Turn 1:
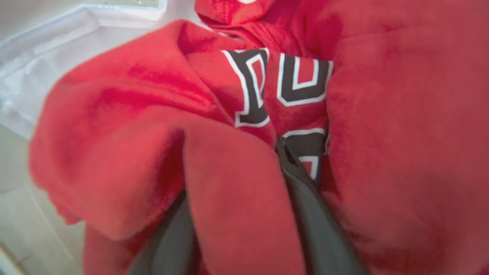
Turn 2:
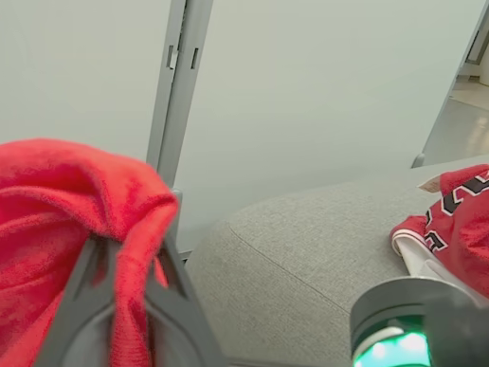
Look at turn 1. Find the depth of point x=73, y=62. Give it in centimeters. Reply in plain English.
From the lens, point x=73, y=62 is about 20.3 centimeters away.
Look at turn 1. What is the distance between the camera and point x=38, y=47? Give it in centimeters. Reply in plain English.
Point x=38, y=47 has a depth from the camera of 20.5 centimeters.
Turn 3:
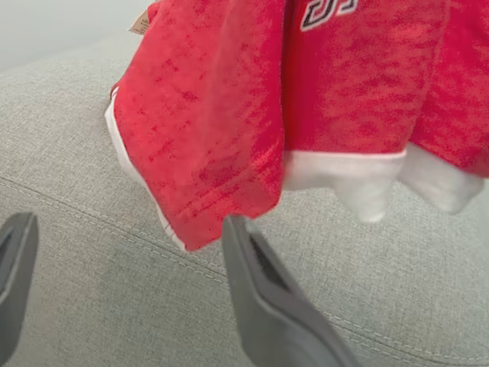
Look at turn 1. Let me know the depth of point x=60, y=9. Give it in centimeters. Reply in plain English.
Point x=60, y=9 has a depth from the camera of 20.2 centimeters.
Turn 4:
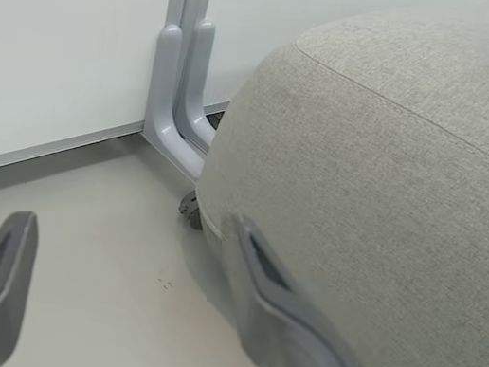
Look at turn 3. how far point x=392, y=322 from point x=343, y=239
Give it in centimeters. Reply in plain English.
The estimated distance from point x=343, y=239 to point x=392, y=322 is 6.2 centimeters.
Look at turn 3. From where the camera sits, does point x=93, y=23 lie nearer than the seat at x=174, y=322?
No.
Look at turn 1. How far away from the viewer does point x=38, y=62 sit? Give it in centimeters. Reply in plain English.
Seen from the camera, point x=38, y=62 lies at a depth of 20.6 centimeters.
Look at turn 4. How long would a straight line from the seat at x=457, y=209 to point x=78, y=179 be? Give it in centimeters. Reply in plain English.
Taking depth into account, the seat at x=457, y=209 and point x=78, y=179 are 51.3 centimeters apart.
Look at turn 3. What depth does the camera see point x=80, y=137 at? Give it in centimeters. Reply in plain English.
In camera coordinates, point x=80, y=137 has a depth of 36.7 centimeters.
